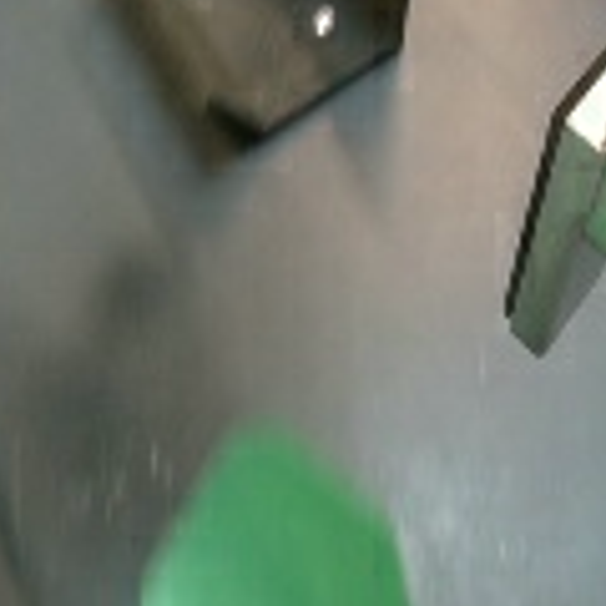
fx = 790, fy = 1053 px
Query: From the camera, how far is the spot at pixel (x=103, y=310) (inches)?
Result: About 12.3 inches.
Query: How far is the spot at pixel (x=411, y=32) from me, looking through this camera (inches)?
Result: About 14.7 inches.
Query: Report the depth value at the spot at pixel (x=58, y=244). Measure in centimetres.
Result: About 32.3 centimetres.
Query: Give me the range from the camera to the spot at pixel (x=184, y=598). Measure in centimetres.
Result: About 11.9 centimetres.
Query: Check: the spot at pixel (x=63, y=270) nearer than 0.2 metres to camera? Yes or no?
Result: No.
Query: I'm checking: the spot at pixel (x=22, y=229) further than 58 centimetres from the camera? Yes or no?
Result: No.
